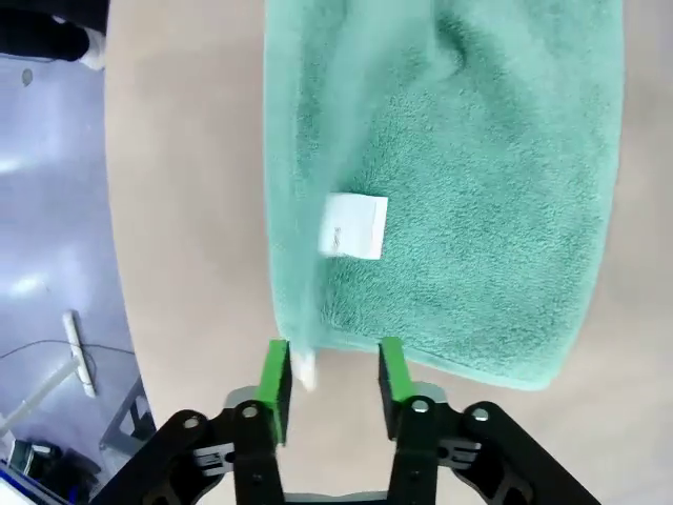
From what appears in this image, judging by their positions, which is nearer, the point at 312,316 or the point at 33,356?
the point at 312,316

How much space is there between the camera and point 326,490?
0.881ft

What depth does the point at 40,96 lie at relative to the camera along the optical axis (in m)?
1.113

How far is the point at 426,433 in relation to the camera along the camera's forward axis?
0.307ft

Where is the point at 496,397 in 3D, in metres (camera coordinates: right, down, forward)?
(0.101, 0.085, 0.212)

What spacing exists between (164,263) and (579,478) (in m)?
0.353

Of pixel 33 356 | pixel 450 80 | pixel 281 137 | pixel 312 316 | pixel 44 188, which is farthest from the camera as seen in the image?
pixel 33 356

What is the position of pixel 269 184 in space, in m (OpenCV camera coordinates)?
(-0.032, -0.037, 0.185)

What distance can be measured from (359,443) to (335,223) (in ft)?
0.512

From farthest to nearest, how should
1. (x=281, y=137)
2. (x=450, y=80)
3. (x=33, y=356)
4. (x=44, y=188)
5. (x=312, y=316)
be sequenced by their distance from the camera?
(x=33, y=356) → (x=44, y=188) → (x=312, y=316) → (x=281, y=137) → (x=450, y=80)

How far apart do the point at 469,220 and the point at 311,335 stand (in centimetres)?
10.5

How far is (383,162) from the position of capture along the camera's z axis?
0.173m

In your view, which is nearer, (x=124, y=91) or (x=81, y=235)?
(x=124, y=91)

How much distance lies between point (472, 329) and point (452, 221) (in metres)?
0.062

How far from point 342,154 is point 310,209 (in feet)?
0.101

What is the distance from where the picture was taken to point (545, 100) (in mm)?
147

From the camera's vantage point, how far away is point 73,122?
113.3 centimetres

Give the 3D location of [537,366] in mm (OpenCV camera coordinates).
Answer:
(120, 63, 197)

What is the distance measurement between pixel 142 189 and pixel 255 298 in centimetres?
9.2

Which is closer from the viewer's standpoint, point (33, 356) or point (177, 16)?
point (177, 16)

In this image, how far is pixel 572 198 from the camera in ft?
0.533

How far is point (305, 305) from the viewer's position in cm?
20.4

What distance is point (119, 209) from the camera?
0.681 feet
